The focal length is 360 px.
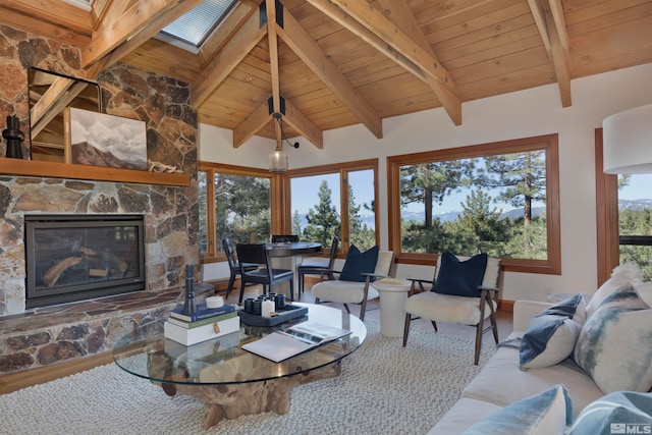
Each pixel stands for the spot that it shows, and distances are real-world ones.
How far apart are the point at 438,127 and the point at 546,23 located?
5.73 ft

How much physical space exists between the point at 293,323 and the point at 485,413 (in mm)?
1345

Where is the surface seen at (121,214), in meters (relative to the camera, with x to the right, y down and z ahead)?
(-2.34, -0.04, 4.10)

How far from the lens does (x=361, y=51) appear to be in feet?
14.0

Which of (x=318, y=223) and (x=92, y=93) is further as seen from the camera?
(x=318, y=223)

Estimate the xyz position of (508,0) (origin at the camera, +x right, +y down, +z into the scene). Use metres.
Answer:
(1.66, -1.97, 3.25)

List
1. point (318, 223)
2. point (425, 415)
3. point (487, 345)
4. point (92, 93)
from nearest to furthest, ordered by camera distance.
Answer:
1. point (425, 415)
2. point (487, 345)
3. point (92, 93)
4. point (318, 223)

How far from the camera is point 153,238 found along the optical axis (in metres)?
4.36

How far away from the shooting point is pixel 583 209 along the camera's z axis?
386cm

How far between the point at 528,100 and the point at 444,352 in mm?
3074

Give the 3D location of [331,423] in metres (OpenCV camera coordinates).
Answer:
(0.03, 1.16, 2.01)

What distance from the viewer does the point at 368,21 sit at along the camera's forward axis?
3074mm

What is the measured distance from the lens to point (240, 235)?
6152 millimetres

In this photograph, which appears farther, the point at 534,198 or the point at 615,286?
the point at 534,198

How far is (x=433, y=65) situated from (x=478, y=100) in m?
0.99

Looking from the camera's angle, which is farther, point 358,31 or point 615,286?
point 358,31

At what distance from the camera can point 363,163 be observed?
18.5 feet

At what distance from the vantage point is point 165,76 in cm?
458

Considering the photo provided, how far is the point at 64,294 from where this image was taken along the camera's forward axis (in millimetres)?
3631

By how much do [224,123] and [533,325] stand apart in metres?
5.20

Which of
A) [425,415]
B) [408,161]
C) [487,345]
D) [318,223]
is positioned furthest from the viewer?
[318,223]

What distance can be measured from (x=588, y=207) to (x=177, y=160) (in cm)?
487

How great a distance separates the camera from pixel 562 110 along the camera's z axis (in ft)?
13.0
